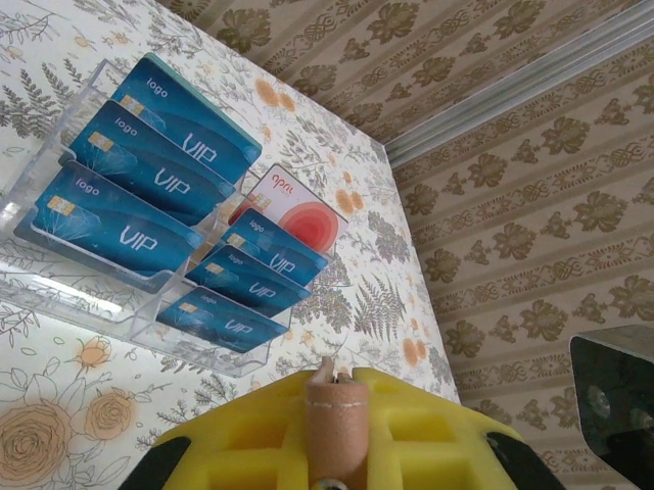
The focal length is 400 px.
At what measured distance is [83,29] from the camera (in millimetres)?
322

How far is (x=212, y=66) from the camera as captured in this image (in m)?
0.44

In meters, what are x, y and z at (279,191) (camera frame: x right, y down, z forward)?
(-0.036, -0.039, 0.284)

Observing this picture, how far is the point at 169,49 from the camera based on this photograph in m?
0.40

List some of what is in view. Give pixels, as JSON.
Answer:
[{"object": "clear plastic tray", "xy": [92, 306]}]

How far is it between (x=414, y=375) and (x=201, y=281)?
15.20 inches

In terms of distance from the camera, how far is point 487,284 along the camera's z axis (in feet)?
2.33

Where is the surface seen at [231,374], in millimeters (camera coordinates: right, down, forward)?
(-80, 103, 319)

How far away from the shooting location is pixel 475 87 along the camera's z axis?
2.338 feet

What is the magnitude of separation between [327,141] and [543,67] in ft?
1.32

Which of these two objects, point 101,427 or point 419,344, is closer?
point 101,427

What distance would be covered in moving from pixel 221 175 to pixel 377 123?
547 millimetres

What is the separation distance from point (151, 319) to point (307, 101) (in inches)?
17.25

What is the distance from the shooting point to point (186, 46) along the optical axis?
0.42m

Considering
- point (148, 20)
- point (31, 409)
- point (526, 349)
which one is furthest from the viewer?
point (526, 349)

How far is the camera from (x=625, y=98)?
621 mm

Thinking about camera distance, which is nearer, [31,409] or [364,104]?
[31,409]

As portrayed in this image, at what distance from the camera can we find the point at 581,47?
64.4 centimetres
